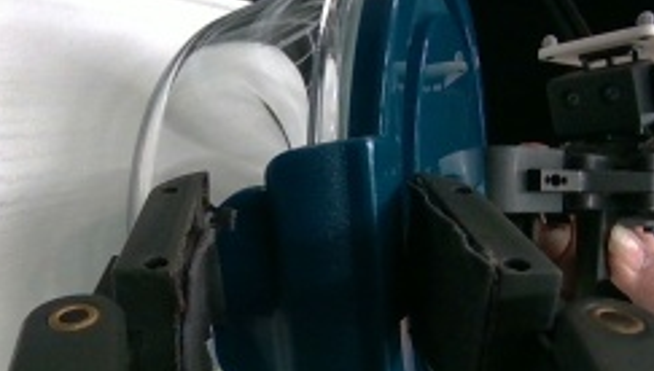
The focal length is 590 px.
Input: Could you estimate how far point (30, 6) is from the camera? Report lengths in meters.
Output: 0.458 meters
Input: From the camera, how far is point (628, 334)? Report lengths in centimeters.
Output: 7.0 centimeters
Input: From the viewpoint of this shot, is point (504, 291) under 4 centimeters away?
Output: No
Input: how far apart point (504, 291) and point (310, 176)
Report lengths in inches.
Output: 1.4 inches
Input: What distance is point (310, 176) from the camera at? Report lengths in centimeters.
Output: 9.8 centimeters
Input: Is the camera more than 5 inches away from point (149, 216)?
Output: No
